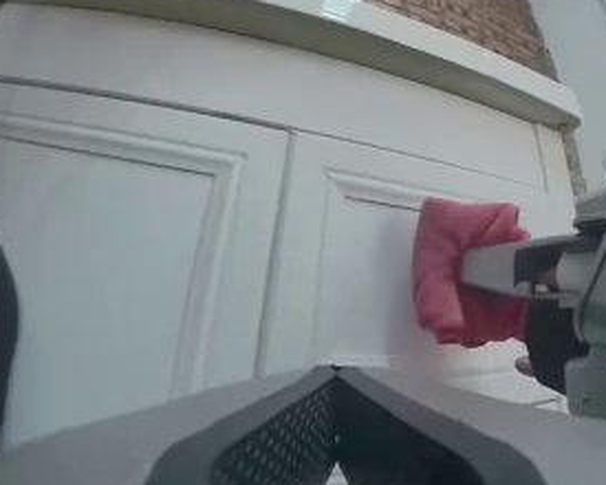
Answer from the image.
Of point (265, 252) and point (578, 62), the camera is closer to point (265, 252).
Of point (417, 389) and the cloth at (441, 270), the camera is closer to point (417, 389).
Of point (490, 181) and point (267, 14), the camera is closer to point (267, 14).
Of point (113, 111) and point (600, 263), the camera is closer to point (600, 263).
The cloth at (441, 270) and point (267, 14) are 254mm apart.
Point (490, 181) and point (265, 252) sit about 228mm from each other.
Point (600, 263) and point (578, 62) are 1679mm apart.
